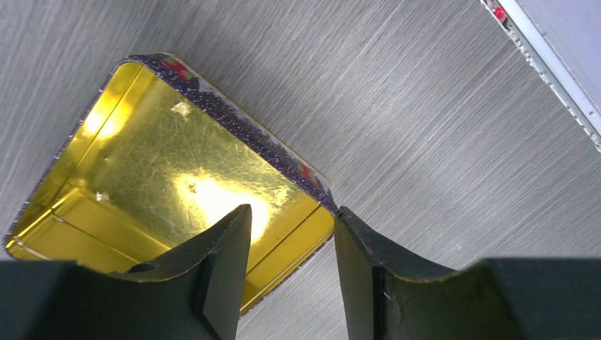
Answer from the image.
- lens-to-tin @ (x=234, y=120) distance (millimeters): 182
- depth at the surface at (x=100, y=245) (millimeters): 244
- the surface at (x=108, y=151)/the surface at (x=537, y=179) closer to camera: surface at (x=108, y=151)
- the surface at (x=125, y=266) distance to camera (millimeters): 250
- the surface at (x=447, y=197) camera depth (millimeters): 274
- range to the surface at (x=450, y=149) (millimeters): 253
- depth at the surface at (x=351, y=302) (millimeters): 101
